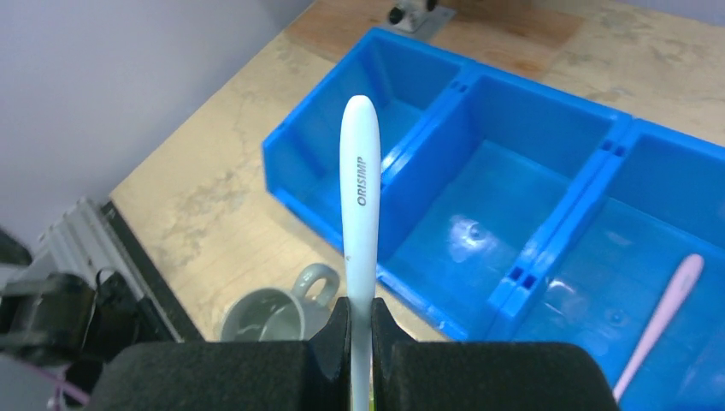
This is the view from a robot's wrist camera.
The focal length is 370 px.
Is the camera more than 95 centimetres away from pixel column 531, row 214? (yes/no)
No
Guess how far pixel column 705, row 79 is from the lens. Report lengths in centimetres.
Roughly 42.2 centimetres.
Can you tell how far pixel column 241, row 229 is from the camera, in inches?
Around 20.4 inches.
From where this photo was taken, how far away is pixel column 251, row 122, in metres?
Its depth is about 0.611 metres.
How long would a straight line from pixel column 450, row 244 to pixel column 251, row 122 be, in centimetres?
Estimated: 38.9 centimetres.
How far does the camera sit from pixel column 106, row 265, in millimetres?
The camera is 562 millimetres from pixel column 106, row 265.
